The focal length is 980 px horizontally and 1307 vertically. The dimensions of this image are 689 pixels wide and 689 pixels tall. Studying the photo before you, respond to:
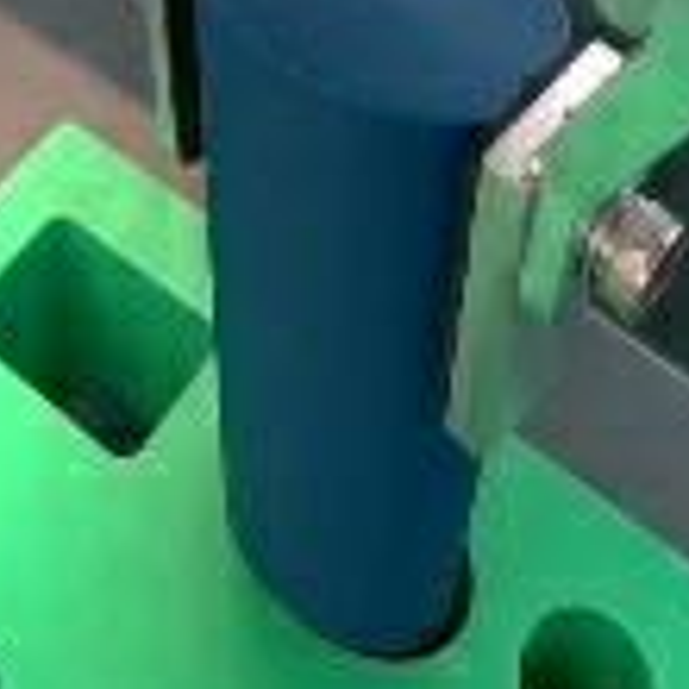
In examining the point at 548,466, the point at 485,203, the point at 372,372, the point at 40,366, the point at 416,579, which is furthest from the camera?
the point at 40,366

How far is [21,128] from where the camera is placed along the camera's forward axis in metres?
0.328

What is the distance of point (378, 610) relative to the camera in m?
0.183

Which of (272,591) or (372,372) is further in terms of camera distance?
(272,591)

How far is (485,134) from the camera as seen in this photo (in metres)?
0.125

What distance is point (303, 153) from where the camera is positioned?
0.429 ft

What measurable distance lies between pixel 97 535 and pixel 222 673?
3.5cm

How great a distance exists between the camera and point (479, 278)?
0.428 ft

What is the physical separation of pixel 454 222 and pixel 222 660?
8.8 centimetres

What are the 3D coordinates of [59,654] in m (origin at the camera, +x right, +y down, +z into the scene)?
(-0.055, 0.045, 0.185)

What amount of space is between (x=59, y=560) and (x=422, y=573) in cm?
7.4

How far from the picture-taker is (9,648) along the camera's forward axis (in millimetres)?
185

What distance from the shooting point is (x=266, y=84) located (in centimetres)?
12.9

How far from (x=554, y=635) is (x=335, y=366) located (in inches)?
3.26

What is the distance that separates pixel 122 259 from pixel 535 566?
11.2 cm

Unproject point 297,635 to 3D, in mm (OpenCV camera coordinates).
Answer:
(-9, 43, 191)

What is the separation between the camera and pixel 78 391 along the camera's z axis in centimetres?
27.5

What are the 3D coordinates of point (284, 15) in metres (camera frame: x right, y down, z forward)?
(-0.008, -0.032, 0.131)

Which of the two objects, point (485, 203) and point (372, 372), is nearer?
point (485, 203)

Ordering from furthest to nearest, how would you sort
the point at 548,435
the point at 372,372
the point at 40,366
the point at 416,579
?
the point at 548,435 → the point at 40,366 → the point at 416,579 → the point at 372,372

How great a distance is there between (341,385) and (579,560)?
7.8 cm

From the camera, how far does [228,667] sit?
187mm
